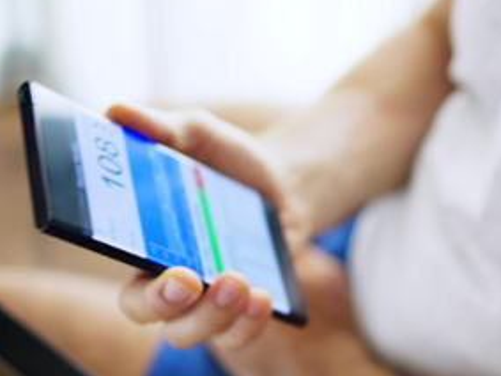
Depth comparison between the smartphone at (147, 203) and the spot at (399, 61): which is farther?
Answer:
The spot at (399, 61)
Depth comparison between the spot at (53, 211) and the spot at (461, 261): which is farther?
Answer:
The spot at (461, 261)
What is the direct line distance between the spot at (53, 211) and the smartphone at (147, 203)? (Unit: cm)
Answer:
Around 5.6 cm
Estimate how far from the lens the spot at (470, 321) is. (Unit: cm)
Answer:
Around 49.7 cm
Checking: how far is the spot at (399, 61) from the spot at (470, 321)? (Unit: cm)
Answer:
Around 19.2 cm
